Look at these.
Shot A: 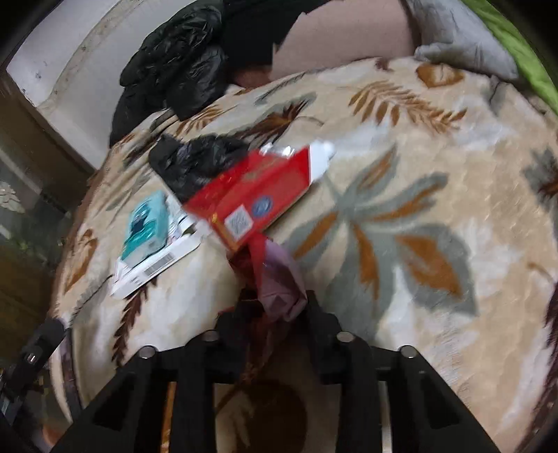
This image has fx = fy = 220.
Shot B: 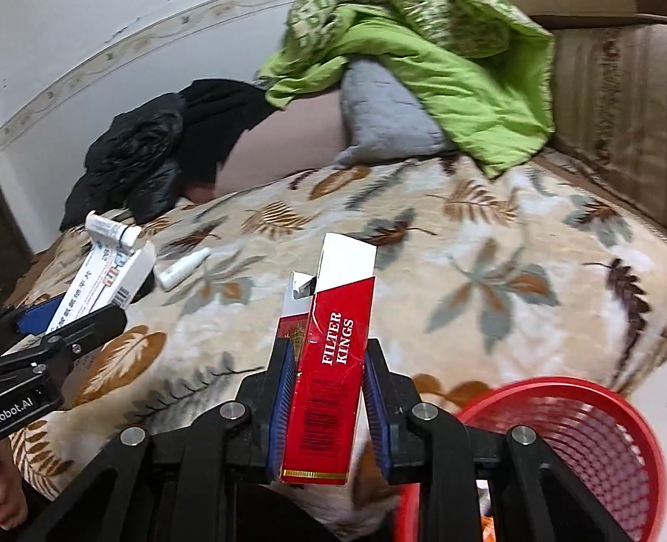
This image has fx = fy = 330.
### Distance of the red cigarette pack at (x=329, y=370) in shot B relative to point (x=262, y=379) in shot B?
2.4cm

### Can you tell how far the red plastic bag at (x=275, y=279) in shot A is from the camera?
10.3cm

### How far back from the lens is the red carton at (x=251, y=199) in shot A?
10.3cm

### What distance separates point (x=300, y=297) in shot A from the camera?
10.3cm

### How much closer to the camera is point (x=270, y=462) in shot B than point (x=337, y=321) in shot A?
2.5cm

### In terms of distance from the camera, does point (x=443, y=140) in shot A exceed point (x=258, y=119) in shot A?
no

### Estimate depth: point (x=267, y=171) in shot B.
81.6cm

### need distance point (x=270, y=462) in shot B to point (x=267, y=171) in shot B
82.5cm

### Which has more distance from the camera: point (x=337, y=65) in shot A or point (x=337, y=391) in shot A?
point (x=337, y=65) in shot A

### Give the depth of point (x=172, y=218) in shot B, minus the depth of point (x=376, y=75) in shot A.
50.1cm

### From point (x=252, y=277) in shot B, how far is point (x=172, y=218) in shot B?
42.2cm

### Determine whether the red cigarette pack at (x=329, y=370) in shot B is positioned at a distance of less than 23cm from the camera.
yes

